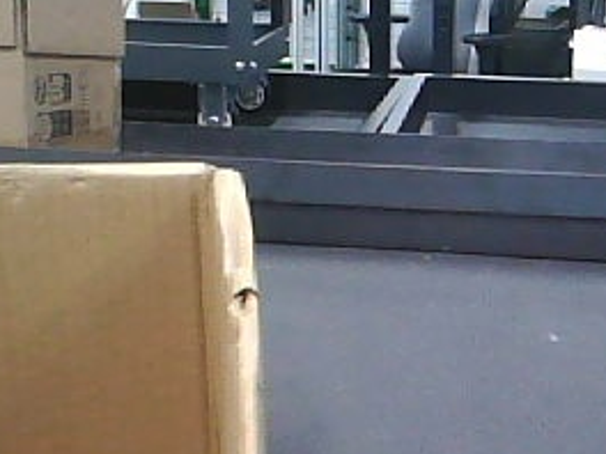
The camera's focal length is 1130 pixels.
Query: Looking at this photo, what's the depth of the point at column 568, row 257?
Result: Looks like 0.99 meters.
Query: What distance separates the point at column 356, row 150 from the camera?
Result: About 1.26 meters from the camera.
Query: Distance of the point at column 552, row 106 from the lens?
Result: Estimated at 1.84 meters.
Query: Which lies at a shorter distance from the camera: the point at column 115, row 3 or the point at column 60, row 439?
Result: The point at column 60, row 439, I think.
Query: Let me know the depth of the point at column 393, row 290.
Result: I'd say 0.92 meters.
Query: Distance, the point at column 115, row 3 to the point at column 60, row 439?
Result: About 0.77 meters.
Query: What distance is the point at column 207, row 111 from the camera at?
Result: Maybe 1.79 meters.
